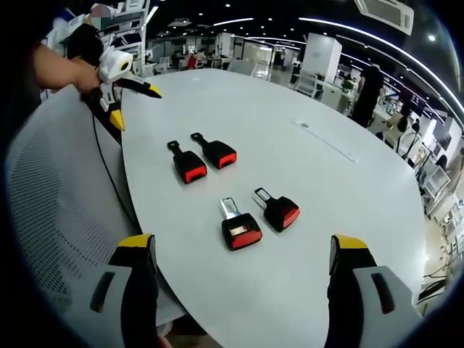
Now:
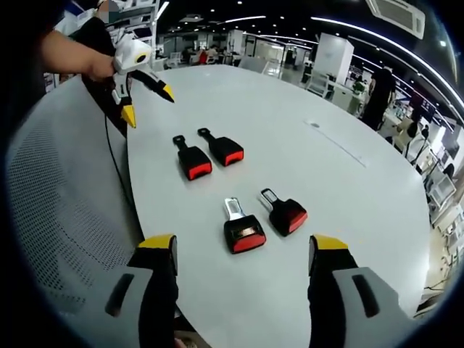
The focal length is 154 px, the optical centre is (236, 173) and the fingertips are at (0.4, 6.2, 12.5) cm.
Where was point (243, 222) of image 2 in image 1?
[240, 220]
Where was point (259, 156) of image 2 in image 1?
[251, 158]
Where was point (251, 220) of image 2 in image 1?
[247, 217]
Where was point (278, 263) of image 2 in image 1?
[275, 258]
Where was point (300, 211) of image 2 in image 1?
[292, 207]
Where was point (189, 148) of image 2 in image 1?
[184, 152]
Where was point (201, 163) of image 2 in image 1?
[196, 166]
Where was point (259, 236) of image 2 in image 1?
[255, 233]
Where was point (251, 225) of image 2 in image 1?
[248, 222]
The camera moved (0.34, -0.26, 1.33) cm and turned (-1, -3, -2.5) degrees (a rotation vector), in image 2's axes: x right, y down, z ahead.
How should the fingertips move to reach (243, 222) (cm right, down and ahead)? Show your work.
In image 1: (240, 220)
Lens distortion: small
With the camera's turn undone = (240, 220) rotated by (1, 3, 2.5) degrees = (246, 217)
Parallax in y = 217 − 222 = -5 px, too small to triangulate
Estimated depth ≈ 20.8 cm
Right of the camera ≈ 1.0 cm
Down from the camera ≈ 6.9 cm
From the fingertips = (right, down, depth) − fingertips = (1.0, 6.9, 20.8) − (0.4, 6.2, 12.5) = (0.6, 0.7, 8.3) cm
Between the fingers? no
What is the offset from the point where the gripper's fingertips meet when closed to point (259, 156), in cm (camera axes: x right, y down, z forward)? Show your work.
In image 1: (251, 158)
Lens distortion: small
With the camera's turn undone = (251, 158) rotated by (1, 3, 2.5) degrees = (260, 156)
Parallax in x = 260 − 259 = 1 px, too small to triangulate
Estimated depth ≈ 35.9 cm
Right of the camera = (x − centre x) × depth ÷ focal length = (259 − 236) × 35.9 ÷ 154 = 5.4 cm
Down from the camera = (y − centre y) × depth ÷ focal length = (156 − 173) × 35.9 ÷ 154 = -4.0 cm
From the fingertips = (right, down, depth) − fingertips = (5.4, -4.0, 35.9) − (0.4, 6.2, 12.5) = (5.0, -10.2, 23.4) cm
Between the fingers? no
